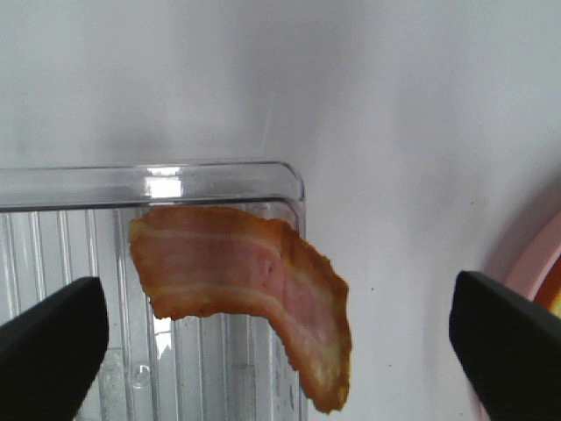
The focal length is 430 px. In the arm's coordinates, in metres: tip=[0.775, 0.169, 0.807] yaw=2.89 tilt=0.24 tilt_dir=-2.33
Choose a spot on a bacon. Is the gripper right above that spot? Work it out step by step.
Bacon: pixel (245, 281)
Where the gripper would land: (258, 245)
Gap right in the picture ≈ -0.005 m
Gap up in the picture ≈ -0.018 m
Picture right, in the arm's axes = (cos(yaw), sin(yaw)) = (cos(2.89), sin(2.89)) = (-0.969, 0.249)
Picture up, in the arm's axes = (-sin(yaw), cos(yaw)) = (-0.249, -0.969)
Move = gap right × picture right + gap up × picture up = -0.005 × (-0.969, 0.249) + (-0.018) × (-0.249, -0.969) = (0.009, 0.016) m
Target = tip + move = (0.775, 0.169) + (0.009, 0.016) = (0.784, 0.185) m
Length of the move = √(0.009² + 0.016²) = 0.018 m
Lined up (within 0.02 m)? 0.018 < 0.02, so yes
